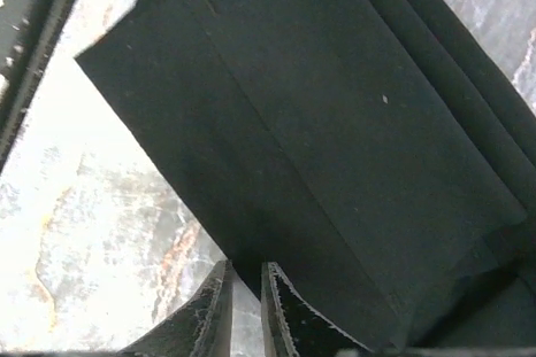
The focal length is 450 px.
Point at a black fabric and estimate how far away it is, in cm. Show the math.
Pixel: (338, 131)
Opposite edges: (241, 272), (500, 72)
Apparent size = √((500 - 241)² + (272 - 72)²) = 327 px
Actual size ≈ 10.1 cm
Distance from the camera = focal length · actual size / apparent size = 450 · 10.1 / 327 = 13.9 cm
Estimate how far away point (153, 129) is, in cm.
13.3
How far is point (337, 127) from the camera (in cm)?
13.3
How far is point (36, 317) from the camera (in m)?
0.154
